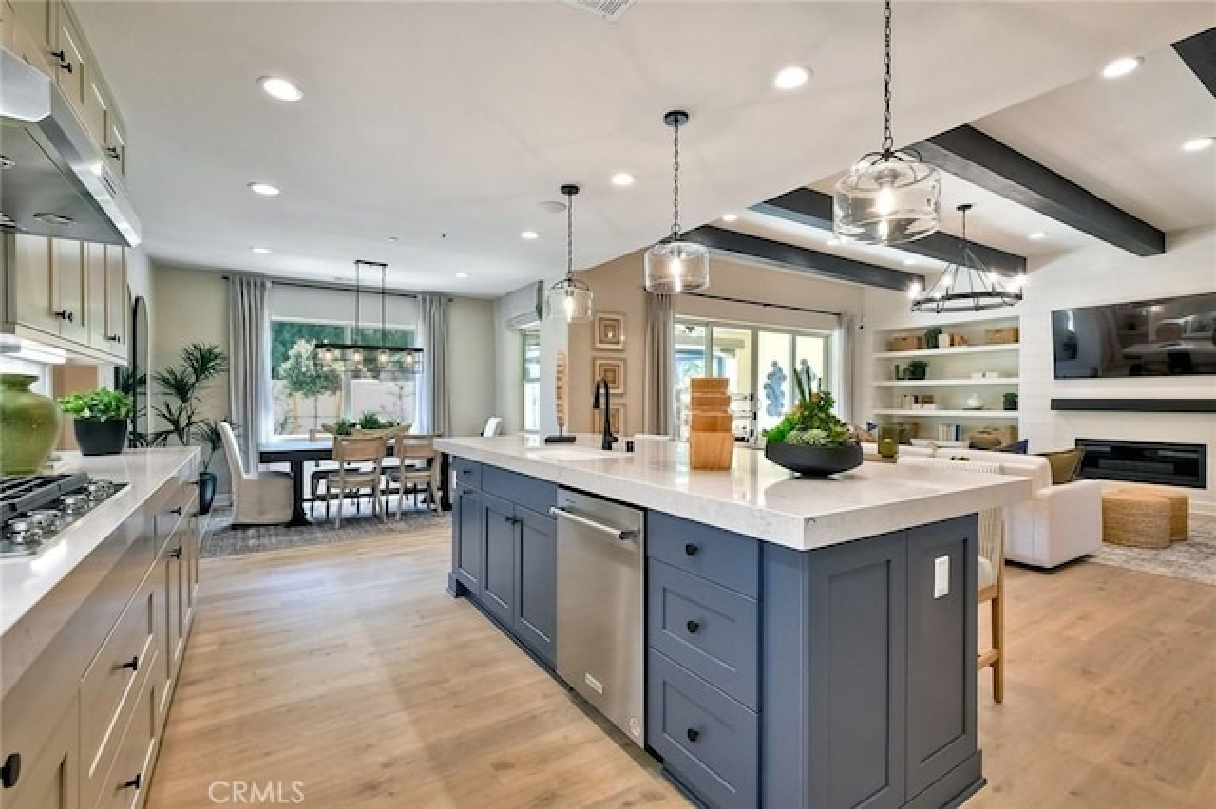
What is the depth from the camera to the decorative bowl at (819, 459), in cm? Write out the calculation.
Edges: (765, 457), (863, 459)
Real size parallel to the image plane ≈ 31.5 cm
Size in pixels = sqrt((863 - 765)^2 + (459 - 457)^2) = 98 px
Focal length ≈ 580 px
Depth = focal length * real size / size in pixels = 580 * 31.5 / 98 = 186.4 cm
